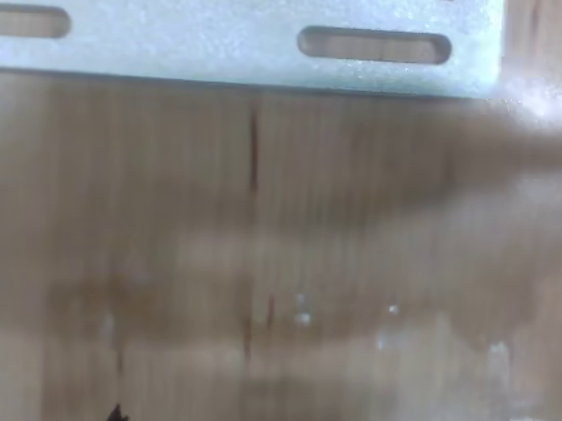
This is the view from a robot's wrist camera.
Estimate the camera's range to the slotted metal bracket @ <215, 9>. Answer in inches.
6.2 inches
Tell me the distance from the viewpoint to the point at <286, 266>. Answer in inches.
6.6 inches
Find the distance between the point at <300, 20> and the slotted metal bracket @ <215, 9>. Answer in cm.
1.7 centimetres
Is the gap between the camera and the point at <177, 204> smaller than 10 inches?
Yep
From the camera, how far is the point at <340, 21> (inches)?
6.2 inches
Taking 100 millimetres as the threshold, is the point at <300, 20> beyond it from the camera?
Yep
